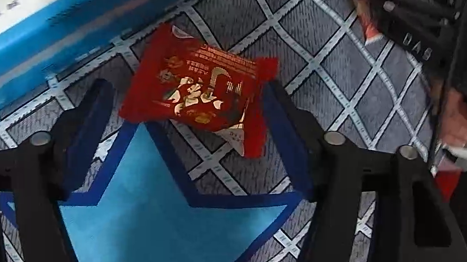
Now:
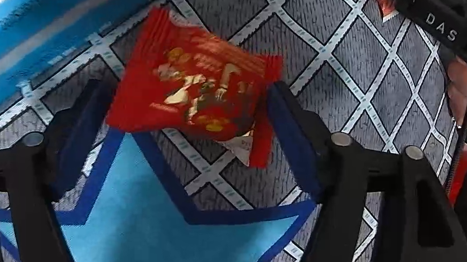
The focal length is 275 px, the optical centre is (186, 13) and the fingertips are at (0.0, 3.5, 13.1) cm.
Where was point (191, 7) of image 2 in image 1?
[201, 18]
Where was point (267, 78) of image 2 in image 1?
[261, 82]
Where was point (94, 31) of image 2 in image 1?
[118, 34]
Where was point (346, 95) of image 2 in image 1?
[331, 101]
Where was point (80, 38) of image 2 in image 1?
[105, 40]
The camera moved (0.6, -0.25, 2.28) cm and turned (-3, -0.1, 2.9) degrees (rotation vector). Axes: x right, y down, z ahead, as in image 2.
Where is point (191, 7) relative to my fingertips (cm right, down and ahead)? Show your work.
In image 1: (201, 18)
Lens distortion: small
Without the rotation = (201, 18) rotated by (3, 0.1, -2.9) degrees = (201, 3)
Disparity in x = 201 - 191 = 10 px
Pixels from centre = 201 - 186 = 15 px
Depth = (focal length * move right - pixels from centre * move ahead) / disparity = (275 * 0.6 - 15 * 2.28) / 10 = (165 - 34.2) / 10 = 130.8 / 10 = 13.1 cm
Right of the camera = (x - centre x) * depth / focal length = (191 - 186) * 13.1 / 275 = 0.2 cm
Down from the camera = (y - centre y) * depth / focal length = (7 - 13) * 13.1 / 275 = -0.3 cm
Offset = (right, down, depth) - fingertips = (0.2, -0.3, 13.1) - (0.0, 3.5, 13.1) = (0.2, -3.8, 0.0) cm
Between the fingers? no
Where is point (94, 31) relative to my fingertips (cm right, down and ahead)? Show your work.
In image 1: (118, 34)
Lens distortion: too large to triangulate
Depth by eye: about 11.5 cm
Right of the camera: about -4.0 cm
Down from the camera: about 0.8 cm
Offset = (right, down, depth) - fingertips = (-4.0, 0.8, 11.5) - (0.0, 3.5, 13.1) = (-4.0, -2.7, -1.6) cm
Between the fingers? no
